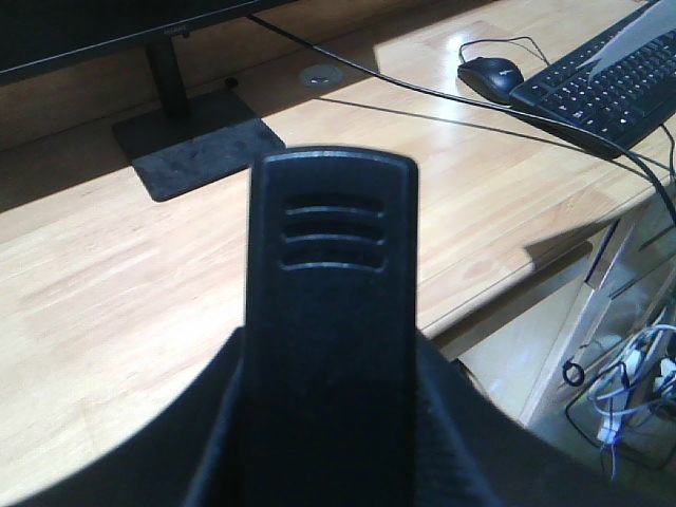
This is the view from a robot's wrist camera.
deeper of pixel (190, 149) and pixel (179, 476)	pixel (190, 149)
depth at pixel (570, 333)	88.1 cm
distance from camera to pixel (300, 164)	9.7 cm
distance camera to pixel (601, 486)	6.2 cm
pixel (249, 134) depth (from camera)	67.9 cm
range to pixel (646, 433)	120.1 cm
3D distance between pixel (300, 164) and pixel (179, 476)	5.6 cm
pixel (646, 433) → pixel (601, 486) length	140.7 cm
